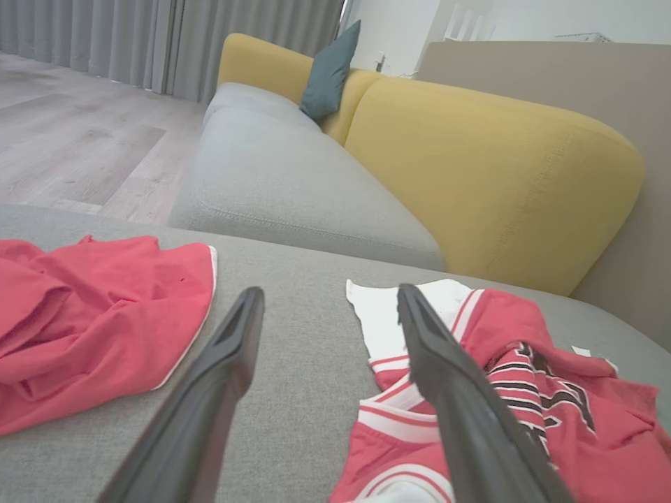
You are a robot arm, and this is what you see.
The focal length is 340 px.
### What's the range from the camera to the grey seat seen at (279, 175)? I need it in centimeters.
74.1 cm

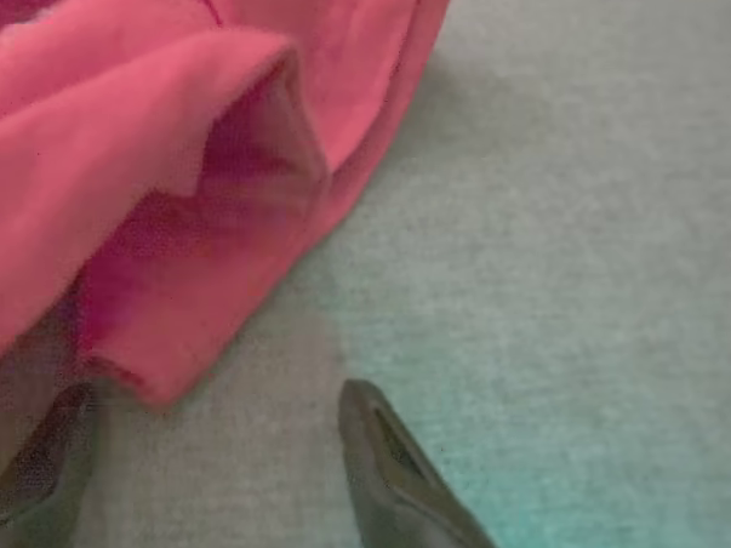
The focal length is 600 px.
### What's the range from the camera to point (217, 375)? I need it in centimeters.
10.6 cm

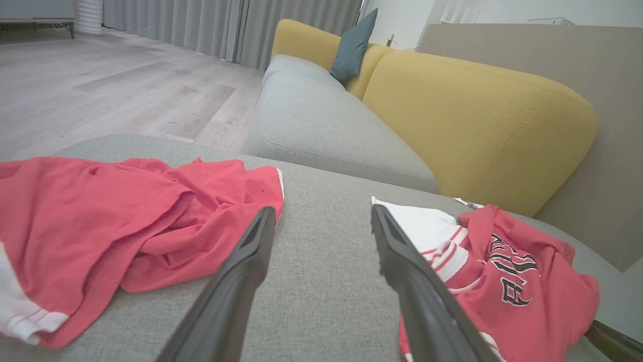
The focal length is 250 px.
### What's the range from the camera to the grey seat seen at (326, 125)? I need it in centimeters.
71.5 cm

